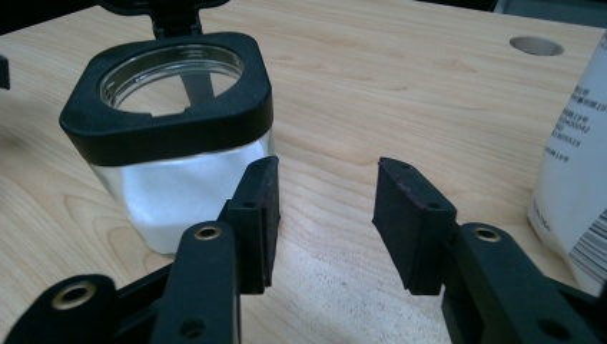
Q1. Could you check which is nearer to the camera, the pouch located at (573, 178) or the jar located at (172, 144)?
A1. the jar

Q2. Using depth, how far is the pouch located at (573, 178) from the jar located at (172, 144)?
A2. 15.7cm

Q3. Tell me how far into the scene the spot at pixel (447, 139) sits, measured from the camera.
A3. 21.8cm

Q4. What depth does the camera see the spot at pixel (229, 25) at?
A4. 38.1cm

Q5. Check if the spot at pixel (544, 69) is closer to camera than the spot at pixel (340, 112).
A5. no

